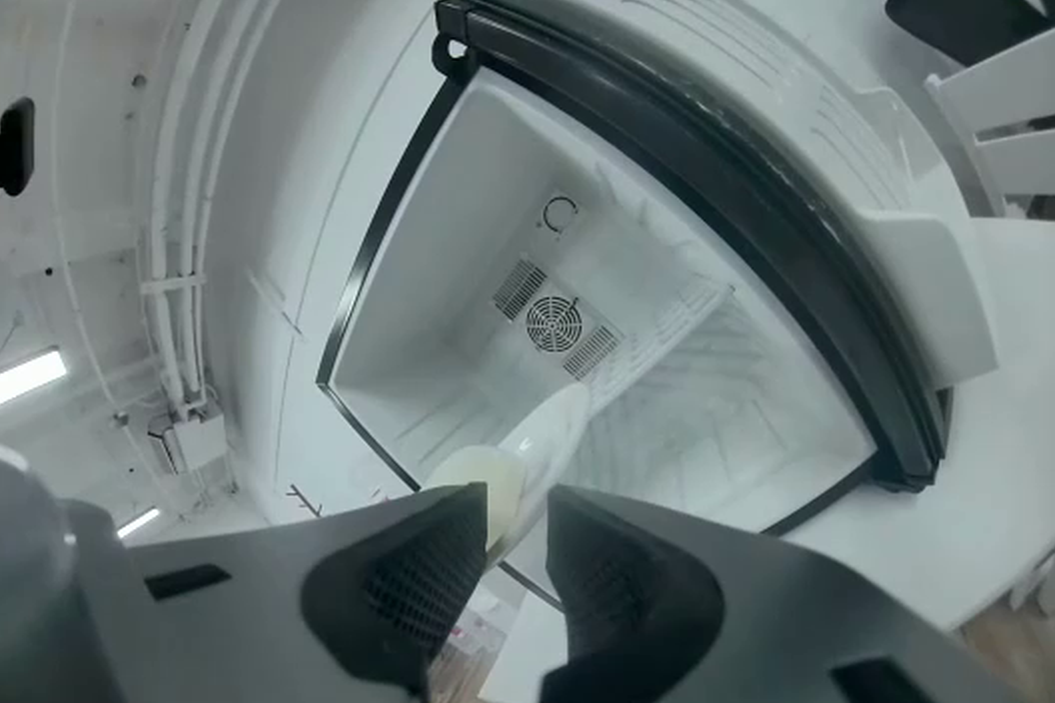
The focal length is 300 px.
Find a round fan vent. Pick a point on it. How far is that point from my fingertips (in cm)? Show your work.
Where the fingertips would meet: at (501, 476), depth ≈ 10.7 cm
Round fan vent: at (552, 320), depth ≈ 41.9 cm
Forward = object depth − fingertip depth = 41.9 − 10.7 = 31.2 cm
Right of the fingertips ≈ 5.2 cm
Down from the fingertips ≈ -7.3 cm
Total distance = √(forward² + right² + down²) = √(31.2² + 5.2² + (-7.3)²) = 32.5 cm
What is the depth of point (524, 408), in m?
0.484
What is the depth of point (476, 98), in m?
0.188
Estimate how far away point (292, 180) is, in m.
1.159
